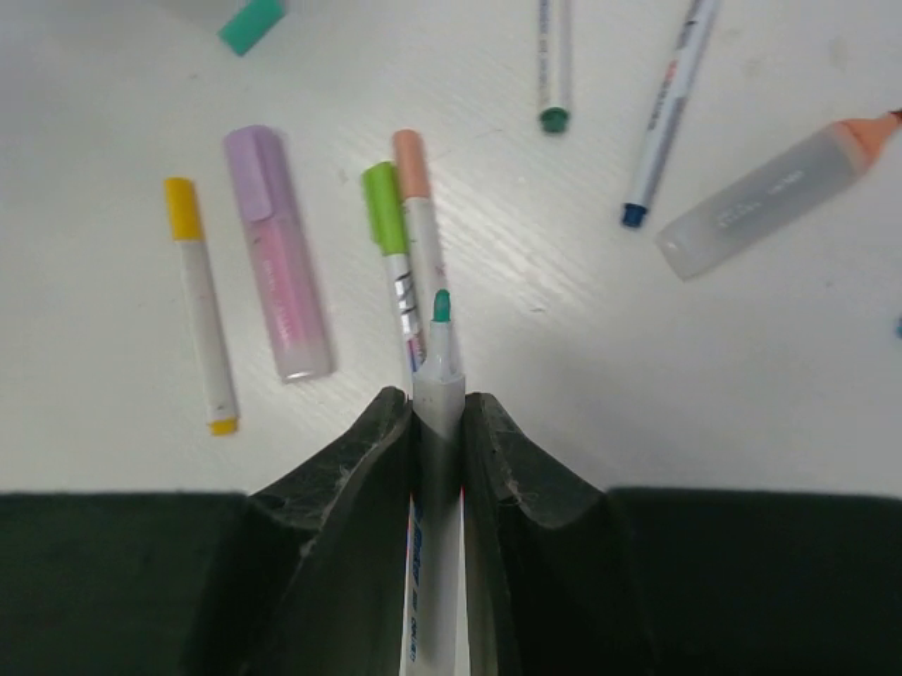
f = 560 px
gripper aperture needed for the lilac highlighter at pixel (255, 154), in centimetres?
It's about 2.4 centimetres across.
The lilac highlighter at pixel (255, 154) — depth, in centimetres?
It's about 24.2 centimetres away.
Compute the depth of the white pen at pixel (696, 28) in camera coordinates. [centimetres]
It's roughly 22.1 centimetres from the lens.
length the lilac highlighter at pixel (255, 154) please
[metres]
I'd guess 0.113 metres.
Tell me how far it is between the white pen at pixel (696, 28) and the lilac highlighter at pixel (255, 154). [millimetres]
Somewhere around 191 millimetres.
